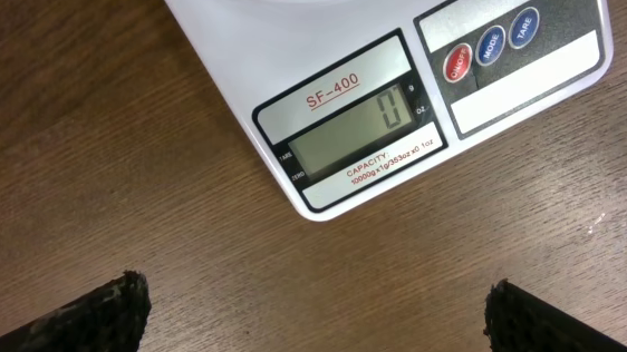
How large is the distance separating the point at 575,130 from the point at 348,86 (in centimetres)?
11.9

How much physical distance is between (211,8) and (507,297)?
0.14 meters

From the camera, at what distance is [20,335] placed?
65 mm

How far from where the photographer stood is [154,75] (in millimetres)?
164

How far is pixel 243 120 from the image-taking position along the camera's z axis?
149 millimetres

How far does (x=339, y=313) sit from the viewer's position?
0.663 ft

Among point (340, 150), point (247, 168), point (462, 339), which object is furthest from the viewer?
point (462, 339)

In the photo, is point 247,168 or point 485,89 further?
point 247,168

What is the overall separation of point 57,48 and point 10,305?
0.14 m

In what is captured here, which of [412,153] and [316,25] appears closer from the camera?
[316,25]

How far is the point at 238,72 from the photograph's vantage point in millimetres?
142

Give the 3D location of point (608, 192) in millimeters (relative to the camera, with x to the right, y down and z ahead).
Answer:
(154, 8, 182)

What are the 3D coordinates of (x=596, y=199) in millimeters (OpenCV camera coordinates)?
(148, 13, 183)

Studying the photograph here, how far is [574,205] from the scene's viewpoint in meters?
0.18

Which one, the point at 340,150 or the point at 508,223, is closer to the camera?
the point at 340,150

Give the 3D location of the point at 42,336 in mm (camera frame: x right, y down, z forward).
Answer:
(-47, 28, 64)

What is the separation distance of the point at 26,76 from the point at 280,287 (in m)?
0.16

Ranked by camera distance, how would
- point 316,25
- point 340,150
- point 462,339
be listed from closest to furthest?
point 316,25, point 340,150, point 462,339

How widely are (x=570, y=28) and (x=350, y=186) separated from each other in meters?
0.11

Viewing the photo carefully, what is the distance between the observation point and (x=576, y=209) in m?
0.18

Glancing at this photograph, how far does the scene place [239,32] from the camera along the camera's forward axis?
0.14 metres

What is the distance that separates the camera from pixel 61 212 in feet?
0.60

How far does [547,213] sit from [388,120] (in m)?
0.10
